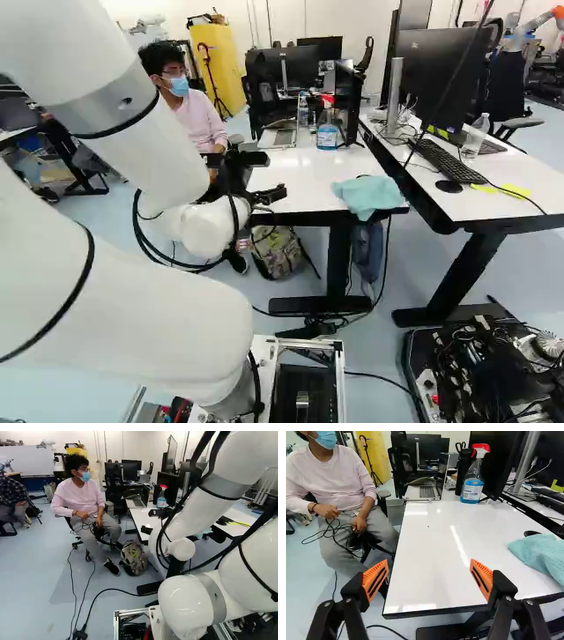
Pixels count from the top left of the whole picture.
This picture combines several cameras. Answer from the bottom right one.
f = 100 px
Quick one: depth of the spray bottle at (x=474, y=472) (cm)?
51.2
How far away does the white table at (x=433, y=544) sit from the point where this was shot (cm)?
33.7
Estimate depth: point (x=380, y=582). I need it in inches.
6.2
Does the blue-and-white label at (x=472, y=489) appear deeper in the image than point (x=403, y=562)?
Yep.
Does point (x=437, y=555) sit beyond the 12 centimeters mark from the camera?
Yep.
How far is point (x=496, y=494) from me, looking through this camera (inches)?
20.7
